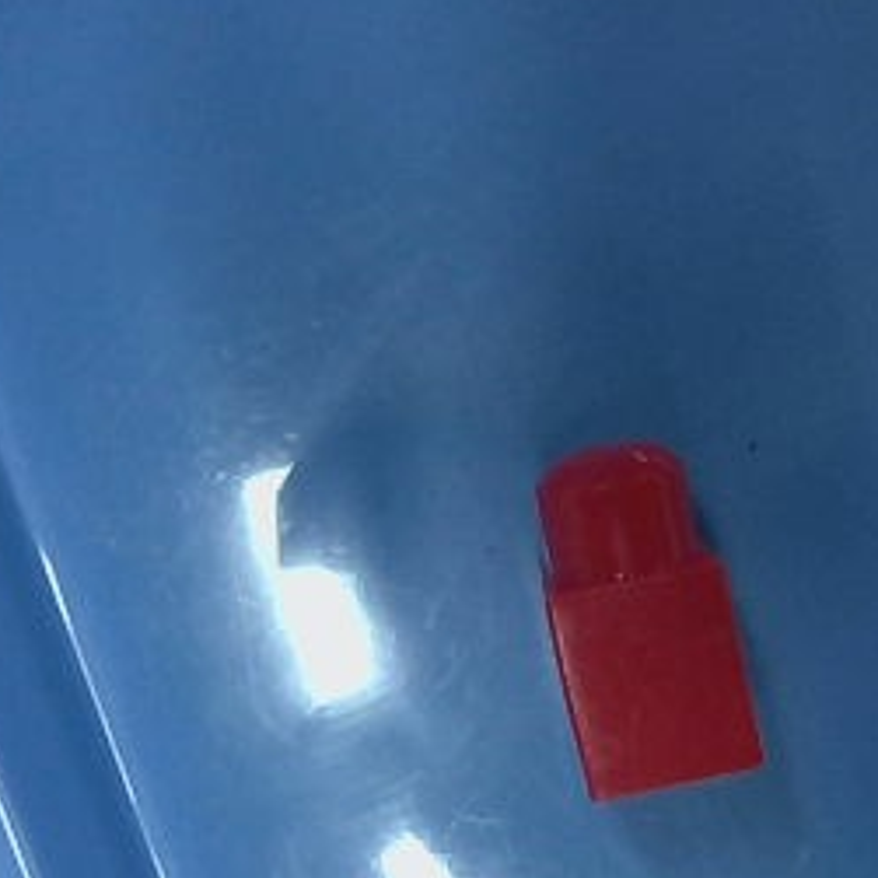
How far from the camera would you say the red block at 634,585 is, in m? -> 0.273m
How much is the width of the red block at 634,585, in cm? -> 3.1cm
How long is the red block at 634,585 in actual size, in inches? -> 2.3in
